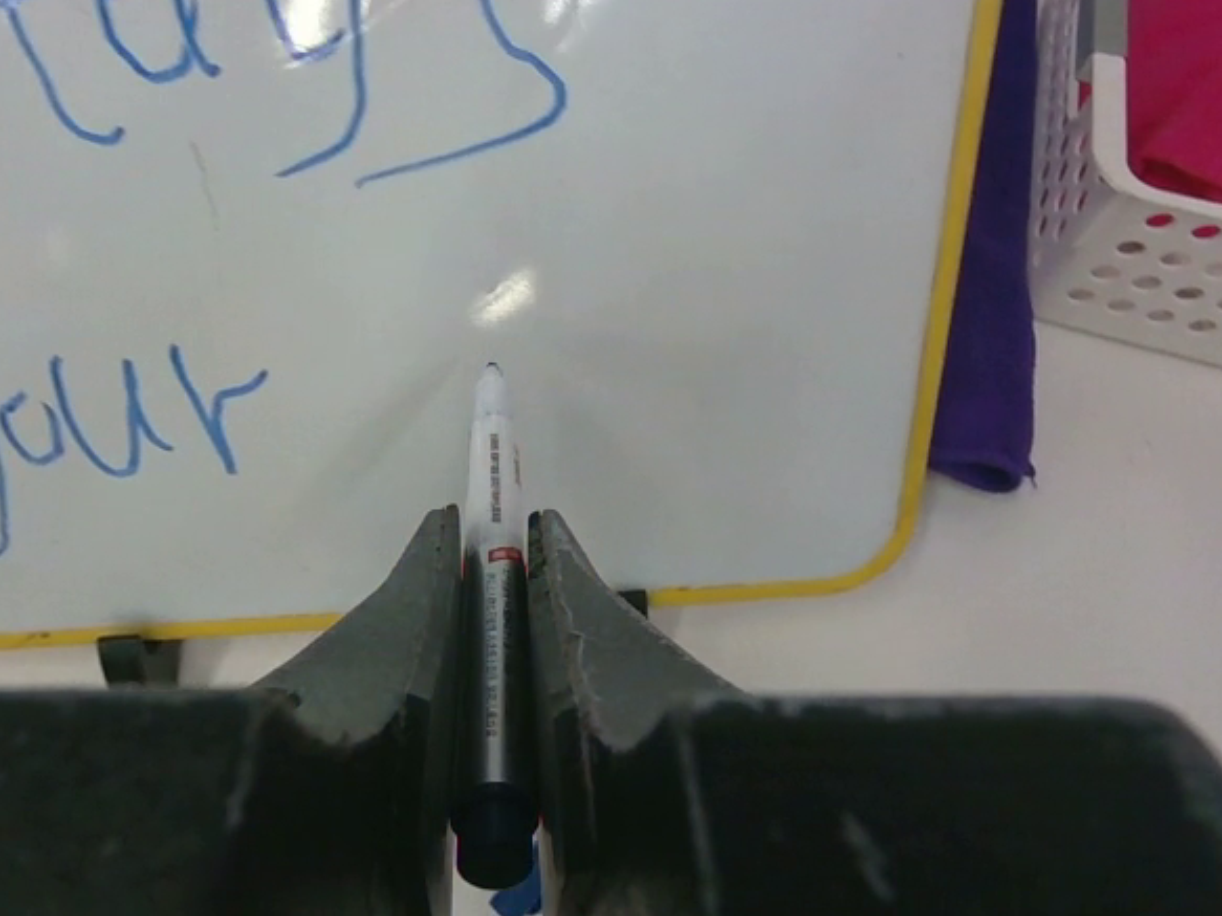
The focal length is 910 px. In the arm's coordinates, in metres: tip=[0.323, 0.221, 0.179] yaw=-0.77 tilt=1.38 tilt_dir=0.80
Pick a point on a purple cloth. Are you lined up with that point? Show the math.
Purple cloth: at (984, 430)
Where the gripper would land, going straight down: (496, 526)
Error right in the picture ≈ 0.173 m
Error up in the picture ≈ 0.096 m
Picture right, in the arm's axes = (cos(yaw), sin(yaw)) = (cos(-0.77), sin(-0.77)) = (0.718, -0.696)
Picture up, in the arm's axes = (-sin(yaw), cos(yaw)) = (0.696, 0.718)
Move = error right * picture right + error up * picture up = 0.173 * (0.718, -0.696) + 0.096 * (0.696, 0.718) = (0.191, -0.051) m
Goal = tip + move = (0.323, 0.221) + (0.191, -0.051) = (0.514, 0.170) m
Distance to move = sqrt(0.191^2 + (-0.051)^2) = 0.198 m
Lined up (within 0.02 m)? 0.198 >= 0.02, so no
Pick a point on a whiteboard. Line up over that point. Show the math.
Whiteboard: at (137, 189)
Where the gripper would land, going straight down: (496, 526)
Error right in the picture ≈ -0.094 m
Error up in the picture ≈ 0.110 m
Picture right, in the arm's axes = (cos(yaw), sin(yaw)) = (cos(-0.77), sin(-0.77)) = (0.718, -0.696)
Picture up, in the arm's axes = (-sin(yaw), cos(yaw)) = (0.696, 0.718)
Move = error right * picture right + error up * picture up = -0.094 * (0.718, -0.696) + 0.110 * (0.696, 0.718) = (0.009, 0.144) m
Goal = tip + move = (0.323, 0.221) + (0.009, 0.144) = (0.332, 0.365) m
Distance to move = sqrt(0.009^2 + 0.144^2) = 0.144 m
Lined up before the move (within 0.02 m)? 0.144 >= 0.02, so no
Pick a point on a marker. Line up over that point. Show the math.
Marker: at (495, 772)
Where the gripper would land, going straight down: (496, 526)
Error right in the picture ≈ 0.001 m
Error up in the picture ≈ -0.044 m
Picture right, in the arm's axes = (cos(yaw), sin(yaw)) = (cos(-0.77), sin(-0.77)) = (0.718, -0.696)
Picture up, in the arm's axes = (-sin(yaw), cos(yaw)) = (0.696, 0.718)
Move = error right * picture right + error up * picture up = 0.001 * (0.718, -0.696) + (-0.044) * (0.696, 0.718) = (-0.030, -0.032) m
Goal = tip + move = (0.323, 0.221) + (-0.030, -0.032) = (0.293, 0.189) m
Distance to move = sqrt((-0.030)^2 + (-0.032)^2) = 0.044 m
Lined up before the move (within 0.02 m)? 0.044 >= 0.02, so no
